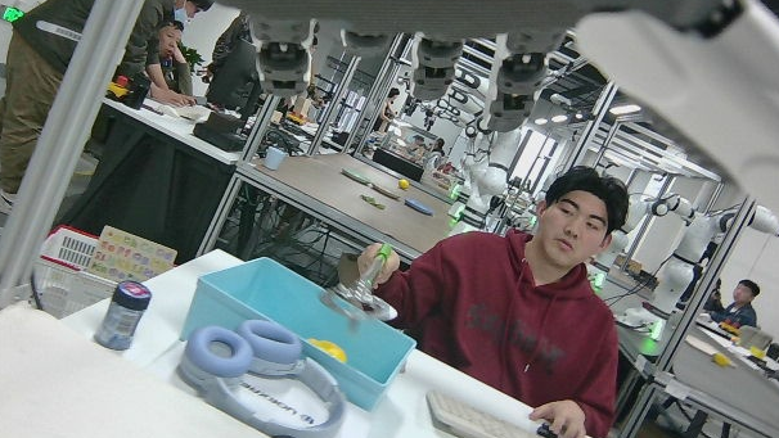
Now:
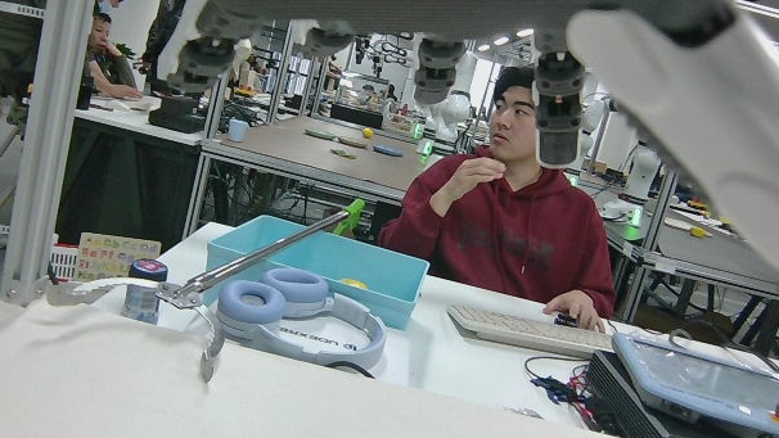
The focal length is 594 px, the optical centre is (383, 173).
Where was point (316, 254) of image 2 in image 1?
[305, 310]
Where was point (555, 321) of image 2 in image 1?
[537, 431]
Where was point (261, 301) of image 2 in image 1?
[229, 351]
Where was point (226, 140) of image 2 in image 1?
[261, 166]
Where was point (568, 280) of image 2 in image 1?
[569, 390]
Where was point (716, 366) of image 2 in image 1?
out of view
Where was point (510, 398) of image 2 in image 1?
out of view
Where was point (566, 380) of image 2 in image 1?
out of view
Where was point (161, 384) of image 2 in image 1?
[98, 423]
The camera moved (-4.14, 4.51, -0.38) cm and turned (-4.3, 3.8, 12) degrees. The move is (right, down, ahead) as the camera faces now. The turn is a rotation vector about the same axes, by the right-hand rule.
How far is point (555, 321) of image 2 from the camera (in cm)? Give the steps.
Match in image 1: (537, 431)
Lens distortion: small
Without the rotation = (537, 431) rotated by (4.3, -3.8, -12) degrees = (536, 344)
Disparity in y = 344 - 321 = 23 px
Pixels from centre = 344 - 173 = 171 px
Depth = (focal length * move down - pixels from centre * move ahead) / disparity = (594 * 4.51 - 171 * (-0.38)) / 23 = (2678.94 - (-64.98)) / 23 = 2743.92 / 23 = 119.3 cm
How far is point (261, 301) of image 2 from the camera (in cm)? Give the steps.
Match in image 1: (229, 351)
Lens distortion: small
Without the rotation = (229, 351) rotated by (4.3, -3.8, -12) degrees = (226, 338)
Disparity in y = 338 - 301 = 37 px
Pixels from centre = 338 - 173 = 165 px
Depth = (focal length * move down - pixels from centre * move ahead) / disparity = (594 * 4.51 - 165 * (-0.38)) / 37 = (2678.94 - (-62.7)) / 37 = 2741.64 / 37 = 74.1 cm
